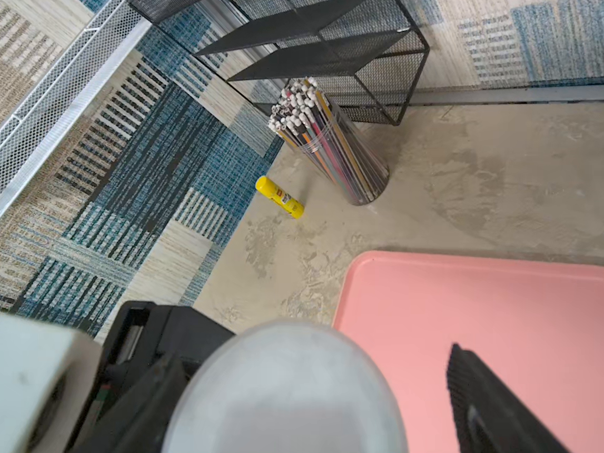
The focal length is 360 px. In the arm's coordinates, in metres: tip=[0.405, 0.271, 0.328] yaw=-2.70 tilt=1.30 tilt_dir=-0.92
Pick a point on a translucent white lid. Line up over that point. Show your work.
Translucent white lid: pixel (283, 410)
Going straight down, the gripper lands at: (320, 376)
Gap right in the image ≈ -0.003 m
Gap up in the image ≈ -0.009 m
Image right, in the arm's axes = (cos(yaw), sin(yaw)) = (cos(-2.70), sin(-2.70)) = (-0.904, -0.427)
Image up, in the arm's axes = (-sin(yaw), cos(yaw)) = (0.427, -0.904)
Move = gap right * image right + gap up * image up = -0.003 * (-0.904, -0.427) + (-0.009) * (0.427, -0.904) = (-0.001, 0.009) m
New position = tip + move = (0.405, 0.271) + (-0.001, 0.009) = (0.404, 0.280) m
Distance to move = sqrt((-0.001)^2 + 0.009^2) = 0.009 m
Already lined up (within 0.02 m)? 0.009 < 0.02, so yes
